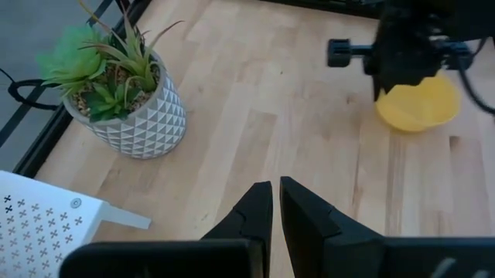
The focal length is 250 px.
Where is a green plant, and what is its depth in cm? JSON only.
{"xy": [73, 65], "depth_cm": 28.1}
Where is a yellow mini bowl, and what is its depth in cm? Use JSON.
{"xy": [416, 107], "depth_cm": 42.3}
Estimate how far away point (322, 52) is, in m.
0.489
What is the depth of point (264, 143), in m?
0.409
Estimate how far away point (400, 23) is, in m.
0.296
